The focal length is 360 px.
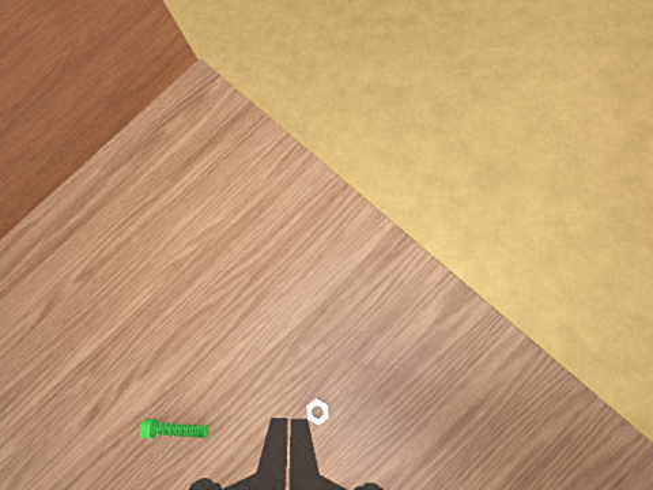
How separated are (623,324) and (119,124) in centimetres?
126.6

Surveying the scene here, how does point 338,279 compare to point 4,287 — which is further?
point 4,287

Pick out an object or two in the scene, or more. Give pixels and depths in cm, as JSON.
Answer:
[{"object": "bolt", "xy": [172, 429], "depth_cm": 35.6}, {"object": "nut", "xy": [310, 411], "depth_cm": 35.2}]

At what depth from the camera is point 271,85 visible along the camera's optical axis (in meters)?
1.376

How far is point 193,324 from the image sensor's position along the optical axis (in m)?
0.399

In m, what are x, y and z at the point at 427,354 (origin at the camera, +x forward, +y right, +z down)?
(0.365, 0.098, 0.108)

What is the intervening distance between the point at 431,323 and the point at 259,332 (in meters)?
0.180

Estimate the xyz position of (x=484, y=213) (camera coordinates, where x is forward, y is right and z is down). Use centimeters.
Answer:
(114.5, 47.6, -9.5)

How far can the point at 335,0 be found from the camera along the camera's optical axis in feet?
4.764

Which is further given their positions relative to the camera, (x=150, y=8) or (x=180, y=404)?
(x=150, y=8)

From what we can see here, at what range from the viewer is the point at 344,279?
395 mm

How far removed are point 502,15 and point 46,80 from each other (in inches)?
57.31

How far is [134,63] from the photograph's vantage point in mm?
499

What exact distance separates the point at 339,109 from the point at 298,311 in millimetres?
1076

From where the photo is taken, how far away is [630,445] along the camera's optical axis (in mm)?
329

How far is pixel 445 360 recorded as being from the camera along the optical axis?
1.189 feet

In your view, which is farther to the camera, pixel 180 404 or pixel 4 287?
pixel 4 287

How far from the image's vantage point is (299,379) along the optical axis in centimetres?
37.1
